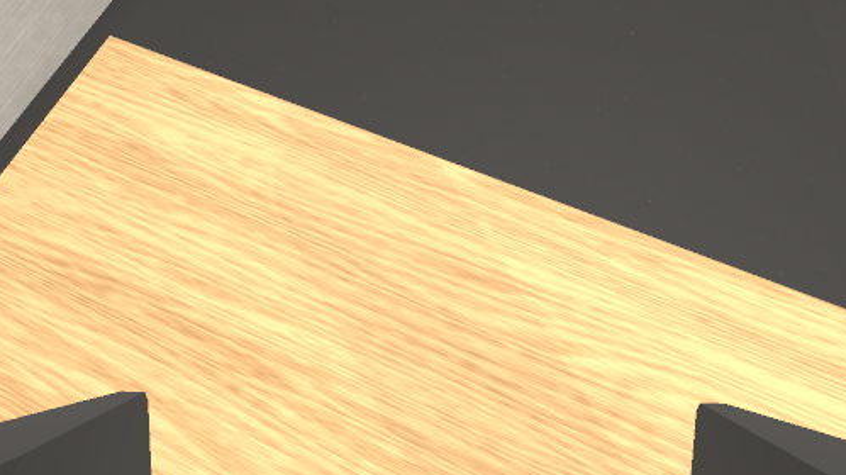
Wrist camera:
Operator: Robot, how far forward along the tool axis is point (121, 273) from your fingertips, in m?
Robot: 0.386 m
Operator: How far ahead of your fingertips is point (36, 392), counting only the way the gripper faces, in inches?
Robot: 13.5 in
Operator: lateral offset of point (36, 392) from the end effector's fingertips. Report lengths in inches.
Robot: left by 10.0 in
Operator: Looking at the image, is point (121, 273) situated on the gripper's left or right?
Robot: left
